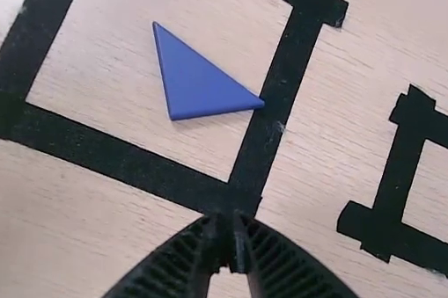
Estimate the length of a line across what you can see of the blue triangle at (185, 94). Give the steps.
True span ≈ 3.4 cm
Opposite edges: (169, 117), (210, 61)
Span in the image = √((210 - 169)² + (117 - 61)²) = 69 px
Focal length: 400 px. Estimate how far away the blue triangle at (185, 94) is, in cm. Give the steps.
Depth = focal length × true span / span in the image = 400 × 3.4 / 69 = 19.7 cm
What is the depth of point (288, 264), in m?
0.11
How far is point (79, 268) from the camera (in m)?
0.18
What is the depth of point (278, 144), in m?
0.21
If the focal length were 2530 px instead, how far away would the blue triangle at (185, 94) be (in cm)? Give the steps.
Depth = focal length × true span / span in the image = 2530 × 3.4 / 69 = 124.7 cm
